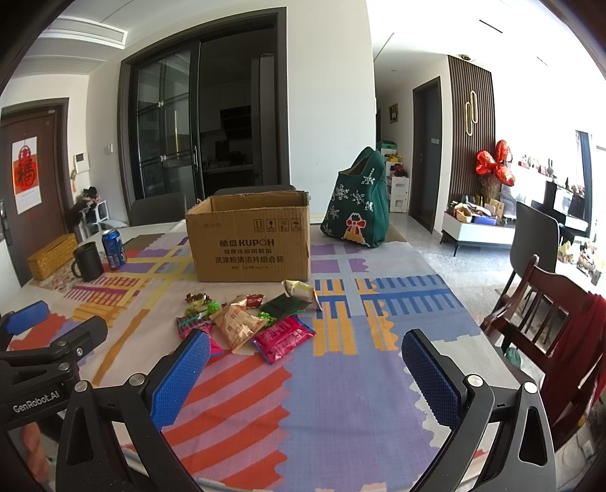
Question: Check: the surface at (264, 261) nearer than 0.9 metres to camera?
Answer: Yes.

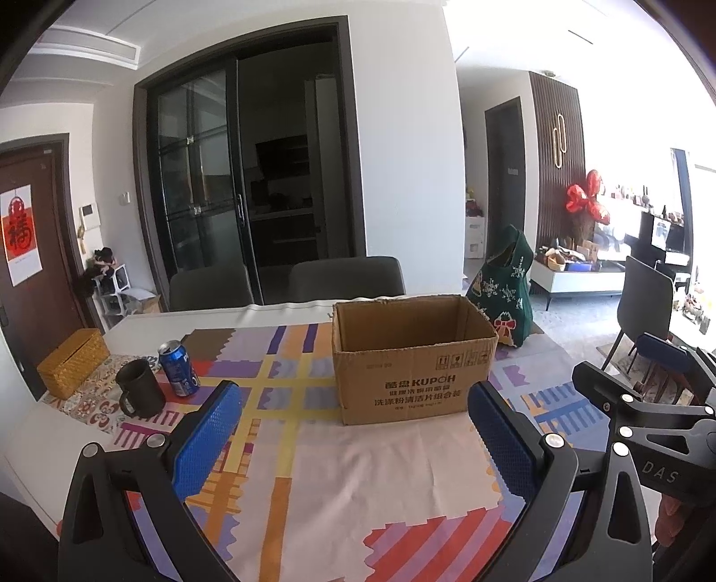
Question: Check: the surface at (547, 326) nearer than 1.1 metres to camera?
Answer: No.

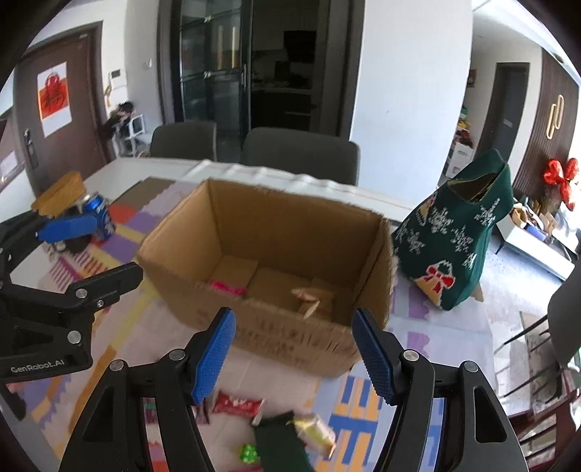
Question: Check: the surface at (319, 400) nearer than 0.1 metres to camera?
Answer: No.

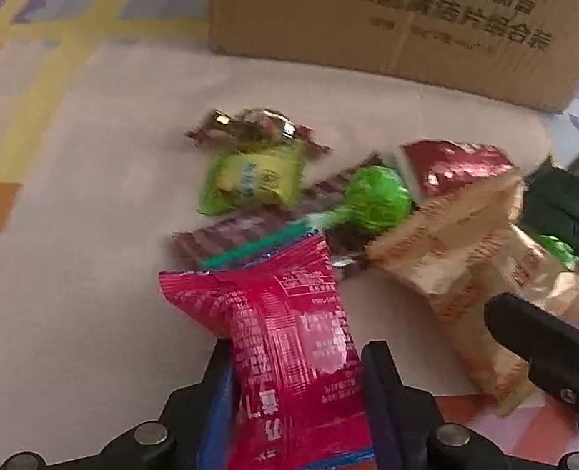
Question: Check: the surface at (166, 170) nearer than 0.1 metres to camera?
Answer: No.

